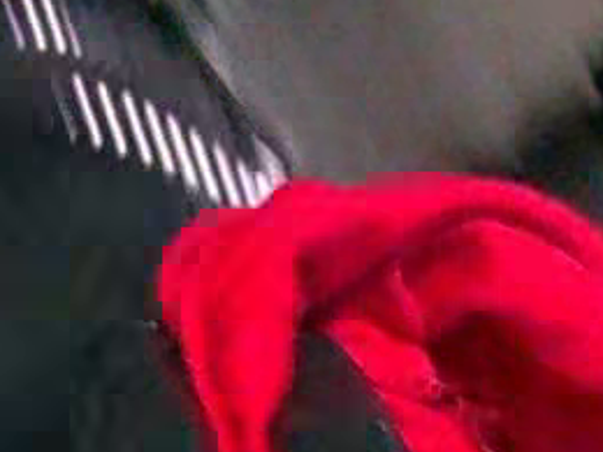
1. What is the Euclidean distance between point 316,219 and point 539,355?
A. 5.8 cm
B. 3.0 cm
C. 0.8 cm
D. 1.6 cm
B. 3.0 cm
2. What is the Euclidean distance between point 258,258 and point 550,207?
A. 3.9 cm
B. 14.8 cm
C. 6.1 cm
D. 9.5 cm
A. 3.9 cm
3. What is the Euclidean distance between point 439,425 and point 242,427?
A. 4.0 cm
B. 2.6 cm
A. 4.0 cm
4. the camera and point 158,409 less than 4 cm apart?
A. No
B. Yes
A. No
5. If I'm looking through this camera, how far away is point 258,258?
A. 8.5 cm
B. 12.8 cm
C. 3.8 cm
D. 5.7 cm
A. 8.5 cm
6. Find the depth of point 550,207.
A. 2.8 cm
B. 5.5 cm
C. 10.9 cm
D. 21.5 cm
C. 10.9 cm
